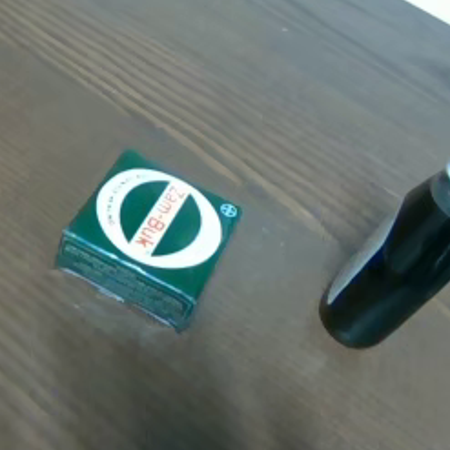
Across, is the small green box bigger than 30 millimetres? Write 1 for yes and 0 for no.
1
